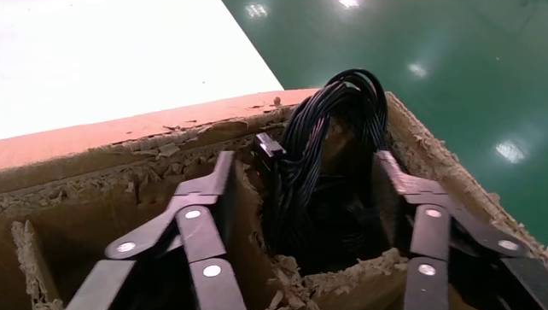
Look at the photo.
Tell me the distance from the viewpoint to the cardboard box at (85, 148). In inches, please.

Roughly 6.3 in.

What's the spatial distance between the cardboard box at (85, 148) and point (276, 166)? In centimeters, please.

It comes to 8.3 cm.

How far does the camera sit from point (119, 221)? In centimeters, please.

It's about 18.1 cm away.

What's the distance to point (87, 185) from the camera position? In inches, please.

That's 6.4 in.

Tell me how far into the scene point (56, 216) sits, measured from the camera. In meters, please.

It's roughly 0.162 m from the lens.

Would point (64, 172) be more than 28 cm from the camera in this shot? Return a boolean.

false

